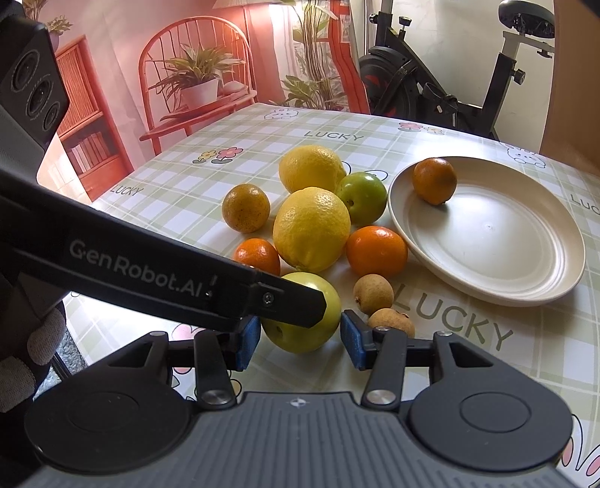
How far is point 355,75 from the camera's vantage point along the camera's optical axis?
1.05 m

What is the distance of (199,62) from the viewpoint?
728 mm

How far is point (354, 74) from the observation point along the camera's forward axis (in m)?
1.04

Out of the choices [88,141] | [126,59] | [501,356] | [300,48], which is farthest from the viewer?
[300,48]

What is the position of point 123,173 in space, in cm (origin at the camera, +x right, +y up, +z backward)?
(-58.3, 25.2, -78.8)

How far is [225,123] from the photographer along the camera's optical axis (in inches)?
20.88

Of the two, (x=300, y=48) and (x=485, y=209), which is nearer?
(x=485, y=209)

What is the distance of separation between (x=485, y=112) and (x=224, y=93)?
91.1 cm

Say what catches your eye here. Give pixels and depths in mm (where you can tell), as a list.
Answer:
- exercise bike (450, 94)
- pale green apple (310, 338): 138 mm
- cream plate (525, 263): 169 mm

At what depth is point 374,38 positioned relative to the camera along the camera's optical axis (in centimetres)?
111.5

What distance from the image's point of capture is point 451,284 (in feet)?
0.53

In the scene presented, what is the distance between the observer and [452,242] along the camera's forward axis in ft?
0.66

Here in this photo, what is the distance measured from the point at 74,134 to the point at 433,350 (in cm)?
101.1

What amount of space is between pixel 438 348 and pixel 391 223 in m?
0.17

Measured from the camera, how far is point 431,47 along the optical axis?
3.200 feet

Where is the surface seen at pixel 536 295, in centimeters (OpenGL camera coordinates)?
(16.0, -3.1, -13.4)

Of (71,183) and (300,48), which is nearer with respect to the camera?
(71,183)

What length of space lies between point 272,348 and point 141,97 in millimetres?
887
